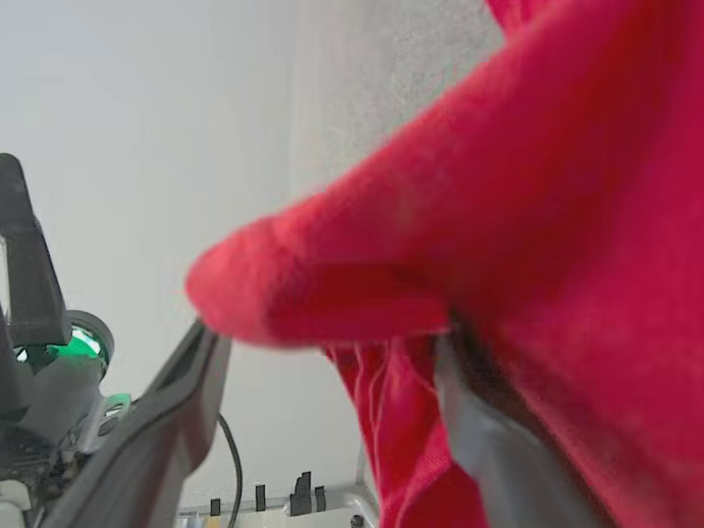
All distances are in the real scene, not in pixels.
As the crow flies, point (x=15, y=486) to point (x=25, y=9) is 23 in.
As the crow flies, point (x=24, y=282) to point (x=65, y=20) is 19 in.
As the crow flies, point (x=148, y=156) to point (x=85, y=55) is 5 in.
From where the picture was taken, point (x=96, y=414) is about 8 in away.
